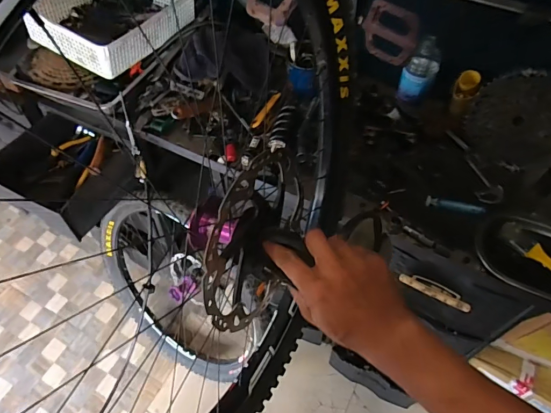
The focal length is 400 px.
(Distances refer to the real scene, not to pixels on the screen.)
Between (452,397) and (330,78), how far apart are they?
44.0 centimetres

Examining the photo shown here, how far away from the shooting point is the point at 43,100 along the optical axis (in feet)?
3.563

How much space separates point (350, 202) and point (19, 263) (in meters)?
1.556

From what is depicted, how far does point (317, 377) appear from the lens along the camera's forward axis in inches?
53.38

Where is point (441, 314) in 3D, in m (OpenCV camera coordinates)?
(0.369, 0.242, 0.870)

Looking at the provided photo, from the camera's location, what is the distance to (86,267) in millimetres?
1632

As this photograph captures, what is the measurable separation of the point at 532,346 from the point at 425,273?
1.166ft

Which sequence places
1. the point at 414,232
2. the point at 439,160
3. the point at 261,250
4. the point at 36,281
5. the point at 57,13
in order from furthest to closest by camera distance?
the point at 36,281, the point at 57,13, the point at 439,160, the point at 414,232, the point at 261,250

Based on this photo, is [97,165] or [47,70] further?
[97,165]

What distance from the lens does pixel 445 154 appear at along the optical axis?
0.826 m

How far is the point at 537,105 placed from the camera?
77.9cm

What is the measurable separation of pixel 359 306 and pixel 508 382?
86.6 cm

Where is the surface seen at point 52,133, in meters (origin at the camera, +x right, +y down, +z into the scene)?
(-0.651, -0.211, 1.164)

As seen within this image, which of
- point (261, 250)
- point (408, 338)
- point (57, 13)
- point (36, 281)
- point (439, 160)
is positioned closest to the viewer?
point (408, 338)

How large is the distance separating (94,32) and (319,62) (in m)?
0.601

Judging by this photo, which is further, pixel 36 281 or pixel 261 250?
pixel 36 281

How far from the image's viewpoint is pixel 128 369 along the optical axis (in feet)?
4.477

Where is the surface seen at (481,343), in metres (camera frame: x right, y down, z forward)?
(0.473, 0.315, 0.894)

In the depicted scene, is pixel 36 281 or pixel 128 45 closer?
pixel 128 45

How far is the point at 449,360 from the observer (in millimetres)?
360

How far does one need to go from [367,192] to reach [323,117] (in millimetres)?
221

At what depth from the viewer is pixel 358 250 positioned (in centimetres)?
40.3

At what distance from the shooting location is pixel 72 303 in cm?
156.4
